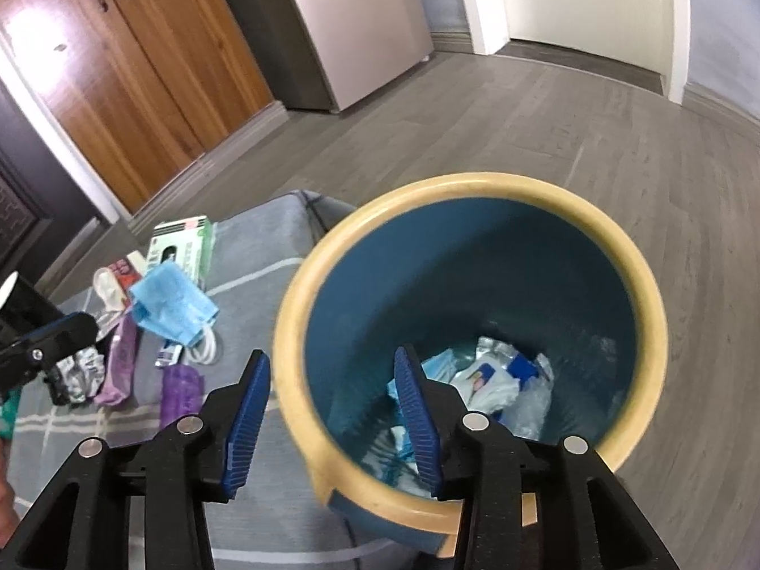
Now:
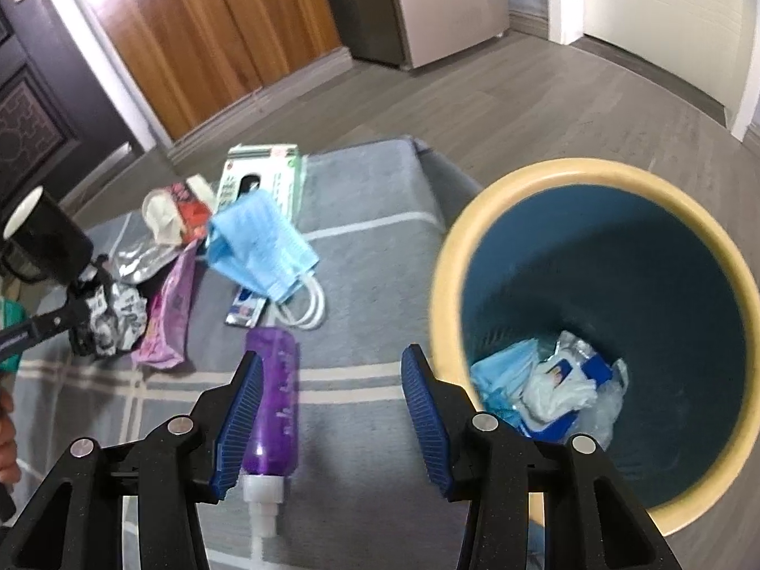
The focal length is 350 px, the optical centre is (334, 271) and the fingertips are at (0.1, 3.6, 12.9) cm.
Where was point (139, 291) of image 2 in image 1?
[98, 349]
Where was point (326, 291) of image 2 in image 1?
[222, 333]
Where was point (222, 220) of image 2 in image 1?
[137, 289]
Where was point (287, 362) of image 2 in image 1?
[193, 390]
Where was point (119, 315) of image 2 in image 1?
[84, 369]
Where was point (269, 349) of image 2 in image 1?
[181, 382]
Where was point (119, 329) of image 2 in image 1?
[86, 381]
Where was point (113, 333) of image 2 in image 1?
[81, 384]
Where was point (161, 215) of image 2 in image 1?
[107, 287]
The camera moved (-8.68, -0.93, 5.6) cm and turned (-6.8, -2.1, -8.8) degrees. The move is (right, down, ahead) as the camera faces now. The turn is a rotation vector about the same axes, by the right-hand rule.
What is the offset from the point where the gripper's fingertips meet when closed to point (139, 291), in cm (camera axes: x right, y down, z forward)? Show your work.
Same point in image 1: (98, 349)
Lens distortion: too large to triangulate
Depth ≈ 27.5 cm
Right of the camera ≈ -17.3 cm
Down from the camera ≈ 1.8 cm
From the fingertips = (right, down, depth) − fingertips = (-17.3, 1.8, 27.5) − (0.1, 3.6, 12.9) = (-17.4, -1.8, 14.6) cm
Between the fingers? no
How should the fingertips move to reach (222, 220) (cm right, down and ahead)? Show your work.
Same point in image 1: (137, 289)
Lens distortion: too large to triangulate
Depth ≈ 21.8 cm
Right of the camera ≈ -7.3 cm
Down from the camera ≈ -3.3 cm
From the fingertips = (right, down, depth) − fingertips = (-7.3, -3.3, 21.8) − (0.1, 3.6, 12.9) = (-7.4, -6.9, 8.9) cm
Between the fingers? no
